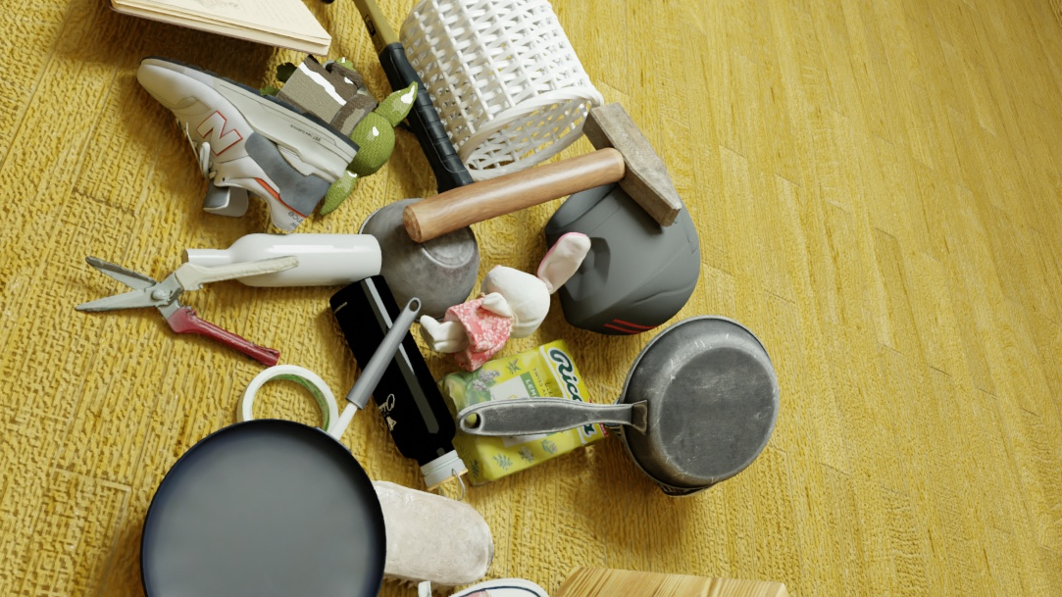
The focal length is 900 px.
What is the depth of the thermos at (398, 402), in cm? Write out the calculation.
Opposite edges: (352, 282), (459, 500)
Real size parallel to the image plane ≈ 23.8 cm
Size in the image = √((459 - 352)² + (500 - 282)²) = 243 px
Depth = focal length × real size / size in the image = 900 × 23.8 / 243 = 88.1 cm
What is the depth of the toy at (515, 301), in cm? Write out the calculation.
Opposite edges: (433, 350), (591, 244)
Real size parallel to the image plane ≈ 20.1 cm
Size in the image = √((591 - 433)² + (350 - 244)²) = 190 px
Depth = focal length × real size / size in the image = 900 × 20.1 / 190 = 95.2 cm
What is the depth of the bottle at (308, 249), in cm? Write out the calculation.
Opposite edges: (186, 259), (382, 259)
Real size parallel to the image plane ≈ 19.2 cm
Size in the image = 382 - 186 = 196 px
Depth = focal length × real size / size in the image = 900 × 19.2 / 196 = 88.2 cm
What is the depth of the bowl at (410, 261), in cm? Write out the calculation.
Opposite edges: (382, 207), (443, 316)
Real size parallel to the image plane ≈ 13.6 cm
Size in the image = √((443 - 382)² + (316 - 207)²) = 125 px
Depth = focal length × real size / size in the image = 900 × 13.6 / 125 = 97.9 cm
